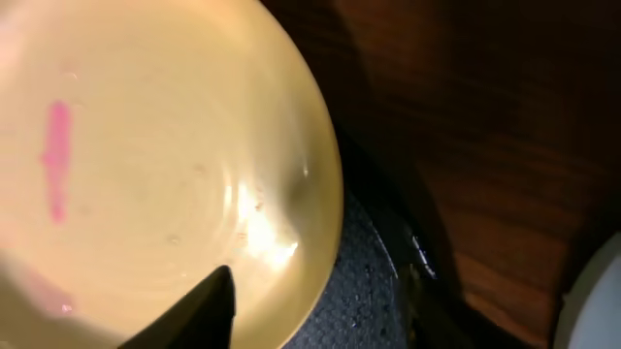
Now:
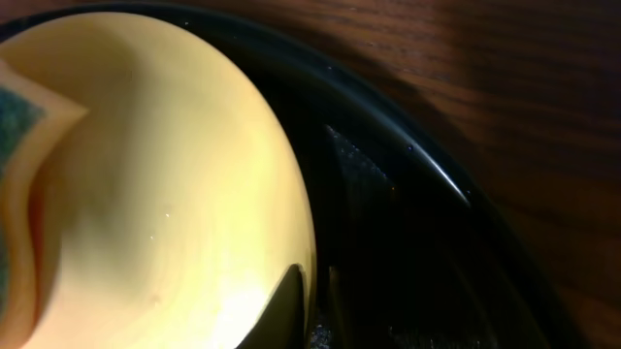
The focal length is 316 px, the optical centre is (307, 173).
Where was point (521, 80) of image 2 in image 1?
[440, 99]
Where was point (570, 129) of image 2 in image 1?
[468, 139]
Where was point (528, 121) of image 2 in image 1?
[441, 132]
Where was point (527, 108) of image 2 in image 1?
[441, 121]
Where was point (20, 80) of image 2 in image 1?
out of view
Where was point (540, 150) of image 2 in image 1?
[447, 154]
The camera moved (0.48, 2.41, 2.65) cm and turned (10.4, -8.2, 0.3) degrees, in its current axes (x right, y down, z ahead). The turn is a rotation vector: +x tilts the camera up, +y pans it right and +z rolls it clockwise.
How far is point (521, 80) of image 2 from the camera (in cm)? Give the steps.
Same point in image 1: (440, 99)
Lens distortion: small
Corrected for the turn = (440, 99) rotated by (-10.4, 8.2, -0.3) degrees = (492, 154)
Disparity in y = 154 - 80 = 74 px
Pixels from centre = 154 - 173 = -19 px
Depth = (focal length · move down - pixels from centre · move ahead) / disparity = (316 · 2.41 - (-19) · 2.65) / 74 = (761.56 - (-50.35)) / 74 = 811.91 / 74 = 11.0 cm
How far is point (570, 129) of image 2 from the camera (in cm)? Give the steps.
Same point in image 1: (468, 139)
Lens distortion: small
Corrected for the turn = (468, 139) rotated by (-10.4, 8.2, -0.3) degrees = (529, 195)
Disparity in y = 195 - 129 = 66 px
Pixels from centre = 195 - 173 = 22 px
Depth = (focal length · move down - pixels from centre · move ahead) / disparity = (316 · 2.41 - 22 · 2.65) / 66 = (761.56 - 58.3) / 66 = 703.26 / 66 = 10.7 cm
